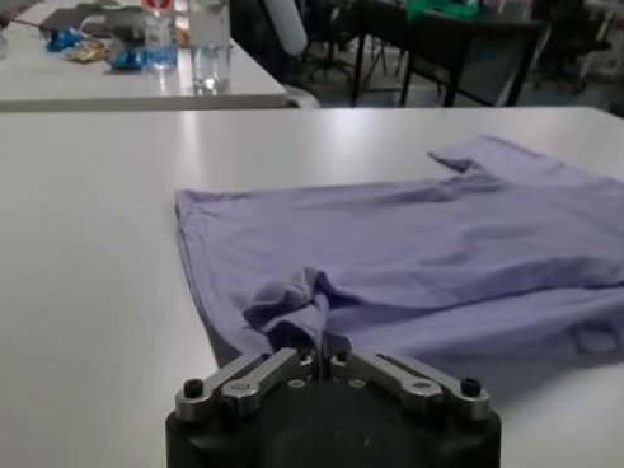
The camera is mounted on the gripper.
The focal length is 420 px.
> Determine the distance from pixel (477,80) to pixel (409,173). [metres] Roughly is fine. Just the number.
2.56
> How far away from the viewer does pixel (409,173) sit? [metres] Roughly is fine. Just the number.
0.51
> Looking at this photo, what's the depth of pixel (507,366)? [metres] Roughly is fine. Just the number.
0.29
